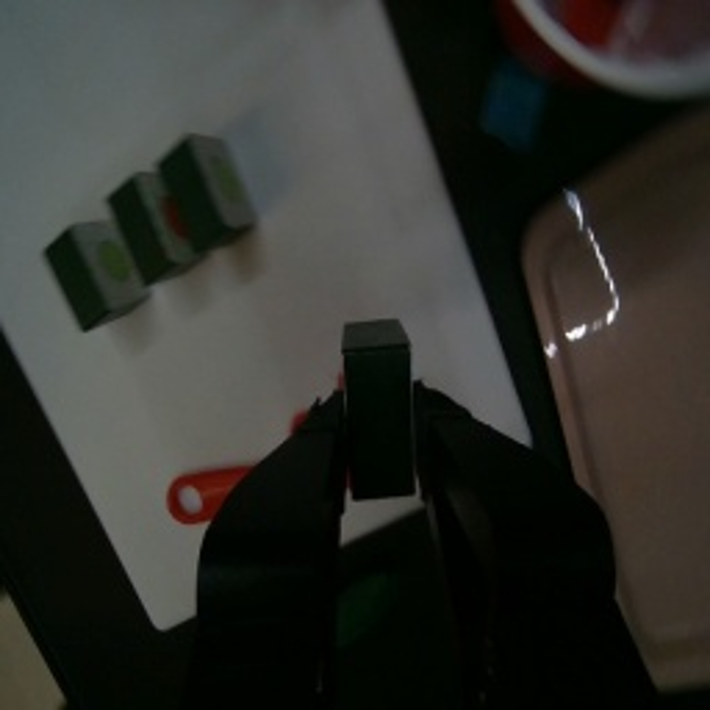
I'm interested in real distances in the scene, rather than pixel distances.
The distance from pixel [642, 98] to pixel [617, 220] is 40mm.
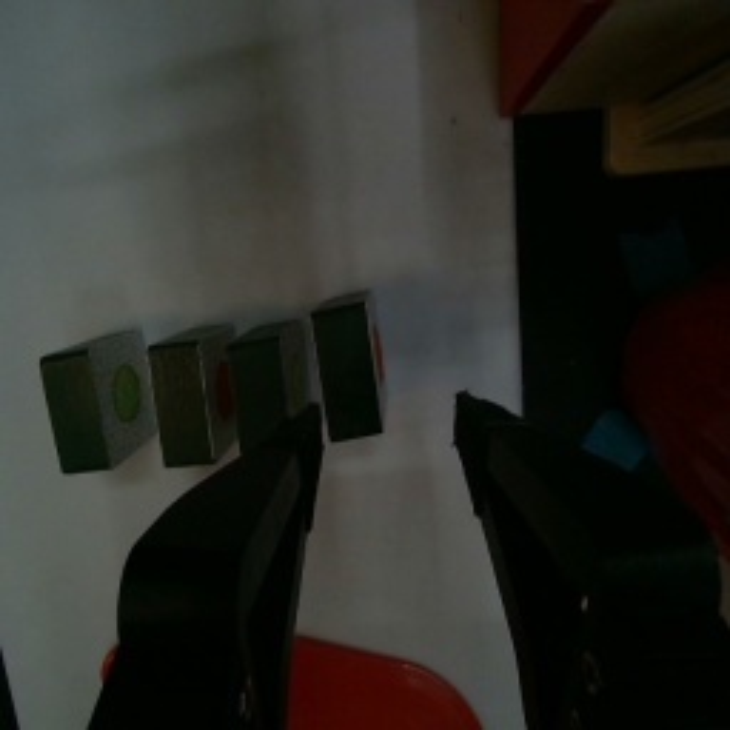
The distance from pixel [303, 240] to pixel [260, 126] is 38mm.
